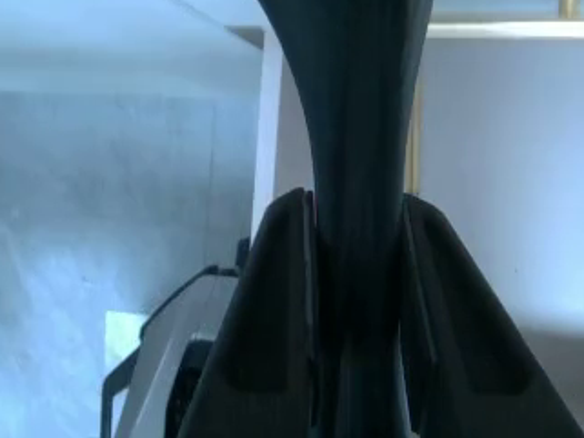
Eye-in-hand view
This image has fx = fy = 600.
The spot at pixel (161, 42) and the spot at pixel (66, 357) differ in depth, and the closer of them is the spot at pixel (161, 42).
Looking at the spot at pixel (55, 324) and the spot at pixel (537, 64), the camera sits closer to the spot at pixel (537, 64).
From the lens, the spot at pixel (210, 22) is about 48.2 cm away.
Of the two, the spot at pixel (10, 11) and the spot at pixel (2, 224), the one nearest the camera is the spot at pixel (10, 11).
